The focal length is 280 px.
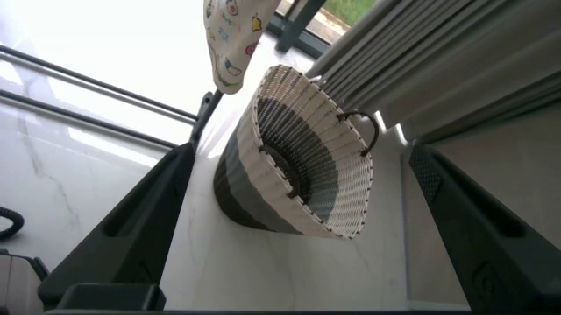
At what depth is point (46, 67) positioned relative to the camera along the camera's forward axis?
36.32 inches

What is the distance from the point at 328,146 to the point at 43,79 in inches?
37.84

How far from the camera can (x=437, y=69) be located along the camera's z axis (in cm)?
122.4

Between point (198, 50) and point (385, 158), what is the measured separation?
1.099 m

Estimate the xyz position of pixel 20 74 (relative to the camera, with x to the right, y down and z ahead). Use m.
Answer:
(-0.817, -0.259, 0.886)

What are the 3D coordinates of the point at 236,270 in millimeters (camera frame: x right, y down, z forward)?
(-152, 407, 1006)

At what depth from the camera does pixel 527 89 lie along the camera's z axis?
3.855ft

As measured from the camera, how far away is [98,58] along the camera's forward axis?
3.310 ft

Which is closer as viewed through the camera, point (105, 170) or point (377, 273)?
point (105, 170)

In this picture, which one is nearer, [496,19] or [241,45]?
[241,45]

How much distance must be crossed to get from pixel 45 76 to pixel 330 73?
43.79 inches

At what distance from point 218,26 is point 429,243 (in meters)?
1.336

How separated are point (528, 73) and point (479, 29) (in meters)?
0.318

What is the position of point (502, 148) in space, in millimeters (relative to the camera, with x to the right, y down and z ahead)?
(984, -36, 1234)

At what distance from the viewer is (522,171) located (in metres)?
1.145

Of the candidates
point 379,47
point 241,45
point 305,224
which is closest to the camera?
point 241,45

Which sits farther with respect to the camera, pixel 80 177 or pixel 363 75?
pixel 363 75

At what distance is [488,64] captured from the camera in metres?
1.186

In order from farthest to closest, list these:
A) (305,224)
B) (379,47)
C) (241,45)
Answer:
(379,47) → (305,224) → (241,45)

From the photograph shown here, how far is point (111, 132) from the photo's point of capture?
95.8cm

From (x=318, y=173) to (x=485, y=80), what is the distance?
0.889 m

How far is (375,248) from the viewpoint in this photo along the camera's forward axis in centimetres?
133.0

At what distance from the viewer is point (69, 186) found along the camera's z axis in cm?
85.6
